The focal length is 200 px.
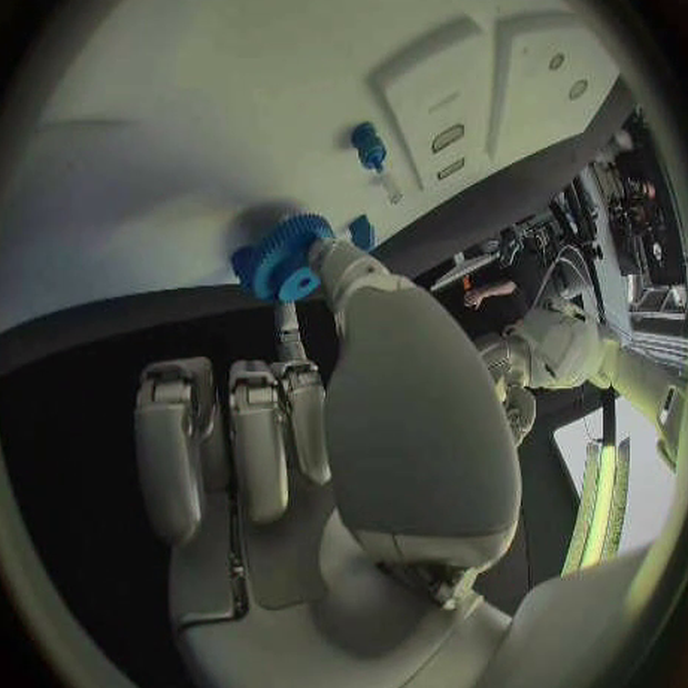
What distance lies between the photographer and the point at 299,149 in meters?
0.078

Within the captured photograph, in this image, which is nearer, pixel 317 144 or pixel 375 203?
pixel 317 144

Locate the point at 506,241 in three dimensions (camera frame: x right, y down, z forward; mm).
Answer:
(1023, -511, 954)

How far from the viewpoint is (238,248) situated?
124 mm

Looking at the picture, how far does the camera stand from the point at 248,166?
0.238 feet

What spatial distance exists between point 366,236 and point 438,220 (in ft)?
0.468

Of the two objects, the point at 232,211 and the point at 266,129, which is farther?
the point at 232,211

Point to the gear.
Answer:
[291, 255]

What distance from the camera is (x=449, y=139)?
0.295 ft

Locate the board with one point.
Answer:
[166,149]

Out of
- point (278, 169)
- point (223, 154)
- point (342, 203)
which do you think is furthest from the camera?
point (342, 203)

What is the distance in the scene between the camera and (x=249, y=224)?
10.9 cm

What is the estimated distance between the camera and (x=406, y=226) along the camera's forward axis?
0.713 feet

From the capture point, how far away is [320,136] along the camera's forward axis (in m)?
0.075

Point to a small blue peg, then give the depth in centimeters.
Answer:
(369, 141), 7.9 centimeters

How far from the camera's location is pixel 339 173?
10.4cm

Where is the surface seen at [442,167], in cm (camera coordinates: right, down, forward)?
(7.4, -10.5, 11.8)

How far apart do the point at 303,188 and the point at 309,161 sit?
0.018m
